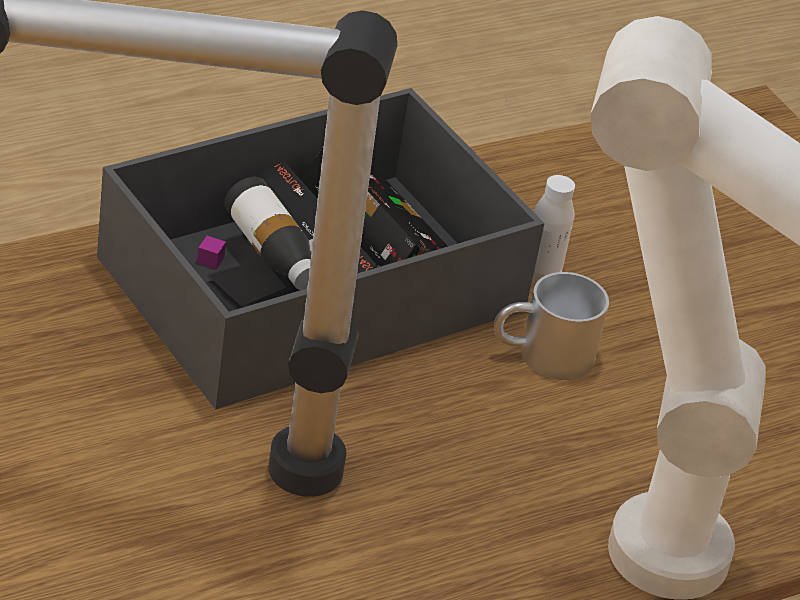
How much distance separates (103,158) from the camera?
152.30 inches

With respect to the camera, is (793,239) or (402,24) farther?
(402,24)

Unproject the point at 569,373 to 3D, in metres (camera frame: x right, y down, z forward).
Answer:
(0.176, 0.076, 2.490)

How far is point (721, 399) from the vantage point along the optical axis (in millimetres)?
2129

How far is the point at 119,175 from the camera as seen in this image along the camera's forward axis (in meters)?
2.48

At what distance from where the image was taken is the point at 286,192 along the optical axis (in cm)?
253.4

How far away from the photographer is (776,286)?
2.66 metres

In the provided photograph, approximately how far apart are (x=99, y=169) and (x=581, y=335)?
155.9 centimetres

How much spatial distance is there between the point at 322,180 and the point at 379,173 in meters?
0.53

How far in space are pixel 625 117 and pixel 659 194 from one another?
90 mm

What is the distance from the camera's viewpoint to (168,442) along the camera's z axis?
234.6 cm

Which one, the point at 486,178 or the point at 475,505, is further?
the point at 486,178

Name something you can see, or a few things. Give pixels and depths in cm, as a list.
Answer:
- mug (559, 325): 245.0 cm
- block (211, 252): 254.1 cm

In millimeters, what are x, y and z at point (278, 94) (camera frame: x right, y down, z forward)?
(-206, -348, 4069)

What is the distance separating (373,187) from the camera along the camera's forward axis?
2.56 metres

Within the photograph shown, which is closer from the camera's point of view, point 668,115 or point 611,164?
point 668,115

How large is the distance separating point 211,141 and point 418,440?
39.9cm

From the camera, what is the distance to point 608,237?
2.69 metres
